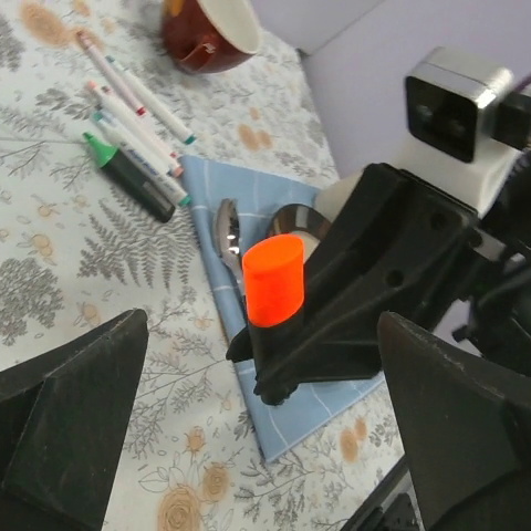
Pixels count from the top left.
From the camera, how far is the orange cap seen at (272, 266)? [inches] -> 6.2 inches
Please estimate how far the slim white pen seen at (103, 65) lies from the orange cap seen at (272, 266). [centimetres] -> 33.8 centimetres
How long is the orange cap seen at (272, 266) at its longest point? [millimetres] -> 37 millimetres
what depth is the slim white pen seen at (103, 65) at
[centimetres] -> 39.6 centimetres
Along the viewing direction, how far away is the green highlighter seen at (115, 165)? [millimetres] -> 358 millimetres
